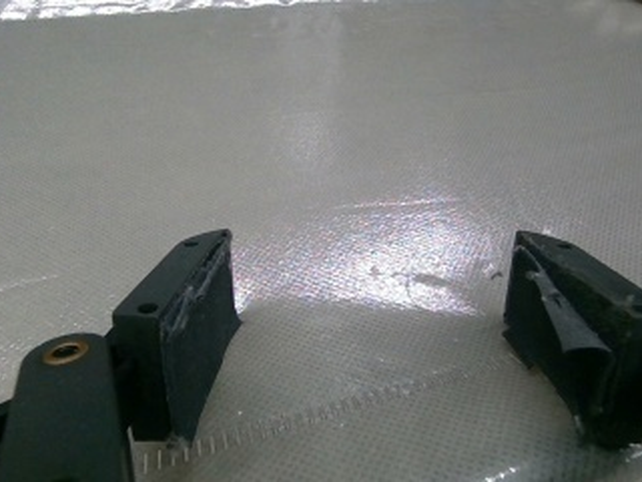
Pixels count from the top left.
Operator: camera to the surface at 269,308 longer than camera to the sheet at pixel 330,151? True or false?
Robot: false
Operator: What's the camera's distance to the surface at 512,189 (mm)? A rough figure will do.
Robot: 175
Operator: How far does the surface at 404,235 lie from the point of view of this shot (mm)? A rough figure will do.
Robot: 156
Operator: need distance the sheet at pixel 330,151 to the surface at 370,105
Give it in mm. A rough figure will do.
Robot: 48
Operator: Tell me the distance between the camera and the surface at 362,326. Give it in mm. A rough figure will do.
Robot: 104
